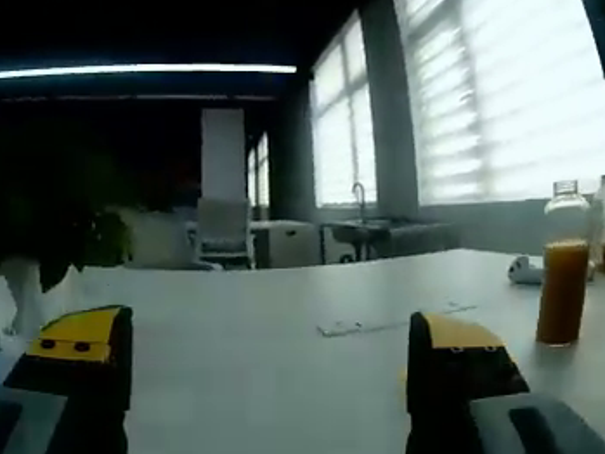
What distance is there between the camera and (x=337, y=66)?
367.2cm

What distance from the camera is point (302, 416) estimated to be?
349 millimetres

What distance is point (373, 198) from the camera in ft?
9.969

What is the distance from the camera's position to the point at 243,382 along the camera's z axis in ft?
1.418

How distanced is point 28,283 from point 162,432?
0.799 ft

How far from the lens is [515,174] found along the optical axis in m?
1.535

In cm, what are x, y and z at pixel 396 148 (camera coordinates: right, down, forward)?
(69.4, -55.7, 259.2)

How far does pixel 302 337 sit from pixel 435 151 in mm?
1861

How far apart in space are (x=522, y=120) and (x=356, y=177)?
2.033 meters

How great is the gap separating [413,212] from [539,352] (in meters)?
2.103

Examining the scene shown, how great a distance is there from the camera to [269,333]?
631 mm

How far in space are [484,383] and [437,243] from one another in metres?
2.221

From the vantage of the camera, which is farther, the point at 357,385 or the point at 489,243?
the point at 489,243

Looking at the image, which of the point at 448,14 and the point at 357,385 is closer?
the point at 357,385

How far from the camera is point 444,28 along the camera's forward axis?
1.863 metres

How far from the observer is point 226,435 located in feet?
0.998

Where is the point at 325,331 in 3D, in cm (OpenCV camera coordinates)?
(4.2, 18.7, 63.4)

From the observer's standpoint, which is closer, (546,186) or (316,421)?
(316,421)

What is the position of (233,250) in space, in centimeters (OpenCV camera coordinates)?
(-58.7, 20.7, 311.5)

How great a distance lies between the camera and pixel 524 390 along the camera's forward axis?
6.8 cm

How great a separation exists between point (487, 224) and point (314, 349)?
60.04 inches

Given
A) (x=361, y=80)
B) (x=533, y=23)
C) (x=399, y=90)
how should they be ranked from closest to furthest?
(x=533, y=23) → (x=399, y=90) → (x=361, y=80)

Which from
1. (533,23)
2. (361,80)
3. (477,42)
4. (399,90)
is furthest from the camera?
(361,80)
